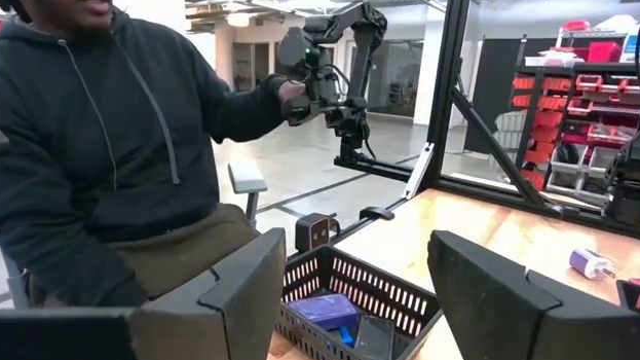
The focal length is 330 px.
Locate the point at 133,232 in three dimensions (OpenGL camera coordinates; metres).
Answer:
(-0.267, -0.075, -0.474)

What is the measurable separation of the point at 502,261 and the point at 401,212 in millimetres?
578

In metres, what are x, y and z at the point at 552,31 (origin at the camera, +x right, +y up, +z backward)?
(2.454, 1.570, -3.490)

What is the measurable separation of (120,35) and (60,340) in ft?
1.813

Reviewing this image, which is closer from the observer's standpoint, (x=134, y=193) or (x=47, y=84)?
(x=47, y=84)

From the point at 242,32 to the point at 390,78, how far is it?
211.1cm

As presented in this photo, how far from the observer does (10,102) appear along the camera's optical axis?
0.389 m

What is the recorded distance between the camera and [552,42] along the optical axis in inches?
135.95

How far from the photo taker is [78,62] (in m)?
0.437

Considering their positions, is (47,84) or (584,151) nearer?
(47,84)

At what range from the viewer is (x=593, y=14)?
3374 mm

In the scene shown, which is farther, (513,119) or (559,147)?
(513,119)

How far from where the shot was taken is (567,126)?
220.2cm

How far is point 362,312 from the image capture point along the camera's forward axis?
1.159 ft

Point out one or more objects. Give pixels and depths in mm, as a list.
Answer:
- dark hoodie [106,151]: 448 mm

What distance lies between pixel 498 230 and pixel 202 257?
49.7 centimetres

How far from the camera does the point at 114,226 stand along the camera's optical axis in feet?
1.511

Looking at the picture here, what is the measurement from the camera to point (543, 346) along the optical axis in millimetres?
56
